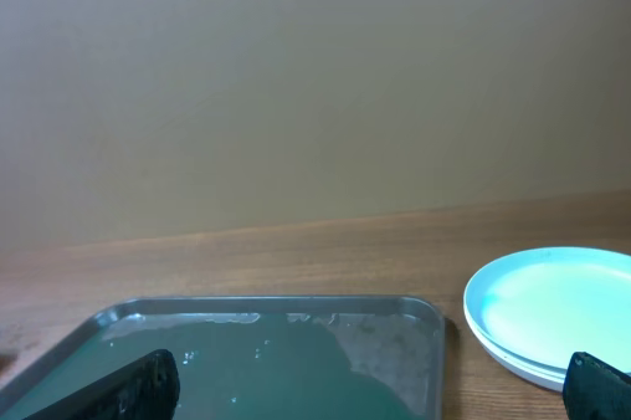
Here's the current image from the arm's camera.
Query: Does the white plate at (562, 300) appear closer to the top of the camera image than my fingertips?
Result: Yes.
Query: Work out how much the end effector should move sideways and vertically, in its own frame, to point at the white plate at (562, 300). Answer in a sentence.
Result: The sideways and vertical offset from the gripper's axis to the white plate at (562, 300) is 17.8 centimeters right and 15.2 centimeters down.
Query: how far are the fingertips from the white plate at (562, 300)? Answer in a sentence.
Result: The distance separating the white plate at (562, 300) from the fingertips is 33.7 centimeters.
